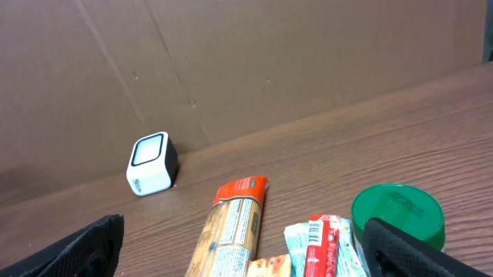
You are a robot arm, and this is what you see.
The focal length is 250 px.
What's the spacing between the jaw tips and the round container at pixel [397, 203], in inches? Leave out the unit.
6.6
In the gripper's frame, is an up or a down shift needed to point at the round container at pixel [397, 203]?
down
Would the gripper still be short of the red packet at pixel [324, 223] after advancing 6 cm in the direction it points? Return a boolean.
true
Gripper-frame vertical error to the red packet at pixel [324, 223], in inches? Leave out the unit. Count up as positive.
-4.9
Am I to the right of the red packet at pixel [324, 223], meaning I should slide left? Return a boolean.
false
